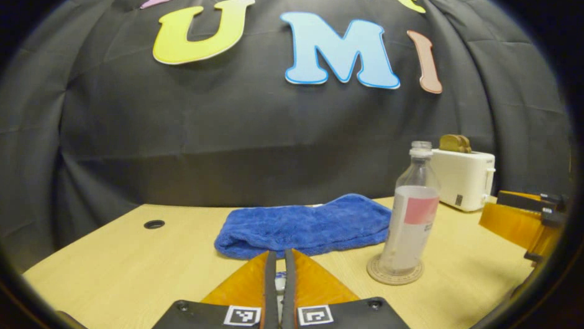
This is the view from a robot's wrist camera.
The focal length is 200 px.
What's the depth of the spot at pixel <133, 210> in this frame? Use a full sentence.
Measured from the camera, the spot at pixel <133, 210> is 491 mm away.
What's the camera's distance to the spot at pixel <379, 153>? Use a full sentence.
The distance between the lens and the spot at pixel <379, 153> is 583 mm.
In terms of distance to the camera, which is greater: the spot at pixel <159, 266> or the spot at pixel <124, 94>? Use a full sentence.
Ranking the spot at pixel <159, 266> and the spot at pixel <124, 94> by depth, the farther comes out as the spot at pixel <124, 94>.
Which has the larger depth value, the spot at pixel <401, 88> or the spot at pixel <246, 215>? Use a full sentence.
Between the spot at pixel <401, 88> and the spot at pixel <246, 215>, the one lying at greater depth is the spot at pixel <401, 88>.
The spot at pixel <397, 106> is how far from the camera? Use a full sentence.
The camera is separated from the spot at pixel <397, 106> by 566 mm.
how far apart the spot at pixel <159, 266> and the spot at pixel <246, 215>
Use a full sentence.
The vector from the spot at pixel <159, 266> to the spot at pixel <246, 215> has a length of 238 mm.
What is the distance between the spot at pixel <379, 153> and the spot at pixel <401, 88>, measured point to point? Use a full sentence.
The spot at pixel <401, 88> lies at a distance from the spot at pixel <379, 153> of about 274 mm.
